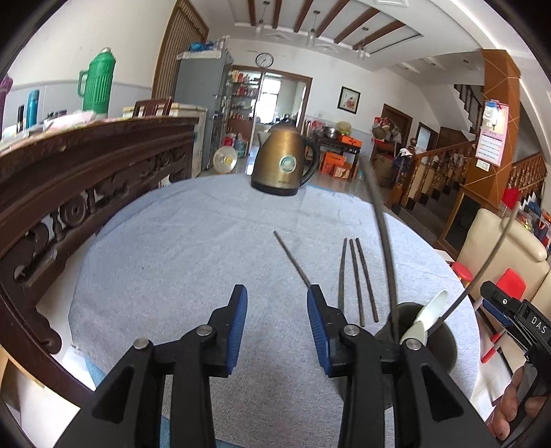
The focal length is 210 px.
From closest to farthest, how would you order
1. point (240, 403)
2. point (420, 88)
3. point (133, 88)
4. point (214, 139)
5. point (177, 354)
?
point (177, 354) < point (240, 403) < point (133, 88) < point (214, 139) < point (420, 88)

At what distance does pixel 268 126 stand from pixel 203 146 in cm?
238.0

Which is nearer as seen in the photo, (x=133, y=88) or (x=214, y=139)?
(x=133, y=88)

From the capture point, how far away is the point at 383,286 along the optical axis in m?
0.34

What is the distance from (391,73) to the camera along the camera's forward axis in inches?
127.53

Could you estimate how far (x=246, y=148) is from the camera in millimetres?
4067

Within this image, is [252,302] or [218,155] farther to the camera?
[218,155]

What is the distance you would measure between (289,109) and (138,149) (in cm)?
452.4

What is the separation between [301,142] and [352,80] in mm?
4565

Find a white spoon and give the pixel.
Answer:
(427,317)

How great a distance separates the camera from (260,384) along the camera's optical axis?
0.17m

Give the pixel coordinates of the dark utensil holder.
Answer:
(445, 342)

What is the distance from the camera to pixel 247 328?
229 millimetres

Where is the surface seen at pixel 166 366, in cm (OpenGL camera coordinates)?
(-4.0, -4.8, -6.1)

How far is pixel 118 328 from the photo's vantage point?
0.18 m

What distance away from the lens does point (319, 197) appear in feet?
2.25

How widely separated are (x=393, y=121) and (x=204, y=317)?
553.9 cm

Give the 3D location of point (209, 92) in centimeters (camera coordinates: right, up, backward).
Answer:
(-86.4, 190.5, -223.9)

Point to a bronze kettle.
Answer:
[286,164]

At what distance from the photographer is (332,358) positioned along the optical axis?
65mm
